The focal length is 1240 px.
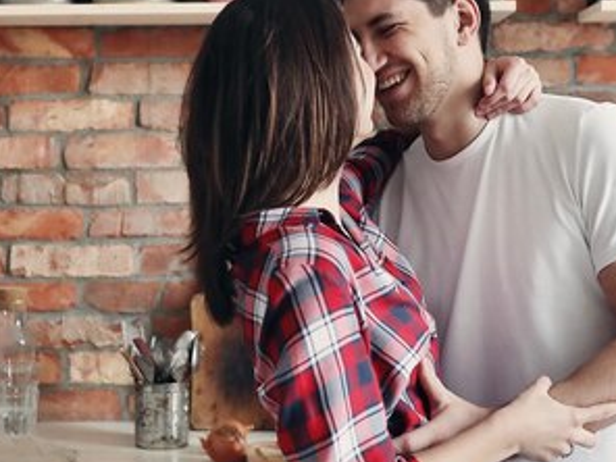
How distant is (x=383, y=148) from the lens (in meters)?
1.98

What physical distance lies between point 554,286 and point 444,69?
0.34 m

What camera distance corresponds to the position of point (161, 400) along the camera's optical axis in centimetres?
241

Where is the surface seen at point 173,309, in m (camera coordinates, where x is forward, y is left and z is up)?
(2.69, 0.29, -0.17)

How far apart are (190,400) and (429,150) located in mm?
974

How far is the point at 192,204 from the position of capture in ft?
4.72

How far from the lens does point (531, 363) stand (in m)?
1.71

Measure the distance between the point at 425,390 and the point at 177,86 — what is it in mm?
1319

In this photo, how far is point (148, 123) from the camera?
2.67 meters

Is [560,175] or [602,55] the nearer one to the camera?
[560,175]

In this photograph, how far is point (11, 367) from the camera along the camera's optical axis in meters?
2.51

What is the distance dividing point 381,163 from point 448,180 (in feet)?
0.54

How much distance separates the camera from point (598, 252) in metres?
1.66

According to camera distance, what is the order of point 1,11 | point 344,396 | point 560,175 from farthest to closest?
point 1,11 → point 560,175 → point 344,396

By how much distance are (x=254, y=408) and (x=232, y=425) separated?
31cm

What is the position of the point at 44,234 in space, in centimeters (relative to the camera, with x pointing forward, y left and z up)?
(267, 57, -1)

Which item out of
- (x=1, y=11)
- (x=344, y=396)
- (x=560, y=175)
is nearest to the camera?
(x=344, y=396)

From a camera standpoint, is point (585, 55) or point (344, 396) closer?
point (344, 396)

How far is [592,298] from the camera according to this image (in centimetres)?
171

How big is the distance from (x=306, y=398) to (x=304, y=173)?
25 cm

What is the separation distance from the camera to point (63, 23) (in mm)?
2591

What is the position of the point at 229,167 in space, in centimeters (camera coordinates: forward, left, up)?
(138, 9, 7)

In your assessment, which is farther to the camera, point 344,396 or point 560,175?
point 560,175
